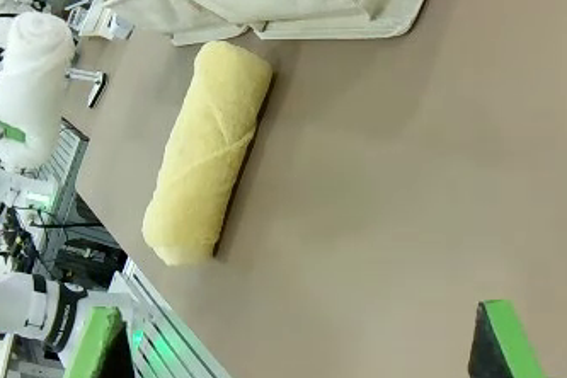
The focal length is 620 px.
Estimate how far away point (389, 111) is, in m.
0.469
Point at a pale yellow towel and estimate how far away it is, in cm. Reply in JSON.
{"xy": [213, 131], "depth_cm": 59.1}
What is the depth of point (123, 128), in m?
1.020
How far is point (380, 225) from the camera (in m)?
0.433
